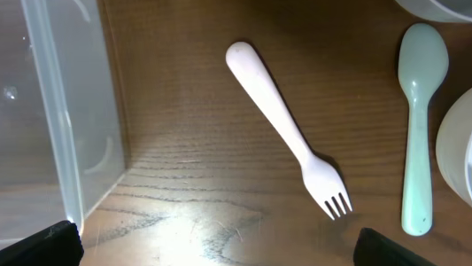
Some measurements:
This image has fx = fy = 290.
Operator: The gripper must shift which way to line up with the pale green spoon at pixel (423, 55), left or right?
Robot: right
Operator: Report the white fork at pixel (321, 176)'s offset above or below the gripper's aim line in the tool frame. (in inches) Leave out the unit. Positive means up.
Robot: -1.7
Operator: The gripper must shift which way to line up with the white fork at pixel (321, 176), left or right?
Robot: right
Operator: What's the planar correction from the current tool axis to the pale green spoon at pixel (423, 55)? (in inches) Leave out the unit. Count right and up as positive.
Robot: [5.8, 1.7]
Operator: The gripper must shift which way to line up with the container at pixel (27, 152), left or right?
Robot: left
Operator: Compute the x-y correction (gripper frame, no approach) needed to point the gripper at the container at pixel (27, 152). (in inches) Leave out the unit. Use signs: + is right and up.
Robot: [-6.2, -1.4]
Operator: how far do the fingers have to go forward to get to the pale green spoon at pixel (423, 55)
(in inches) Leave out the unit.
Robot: 5.4
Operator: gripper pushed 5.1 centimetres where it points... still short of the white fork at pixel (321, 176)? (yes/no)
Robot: Yes
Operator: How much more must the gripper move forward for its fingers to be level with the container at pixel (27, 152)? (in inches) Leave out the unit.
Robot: 5.6
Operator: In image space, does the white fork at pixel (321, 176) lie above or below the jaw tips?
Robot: Above
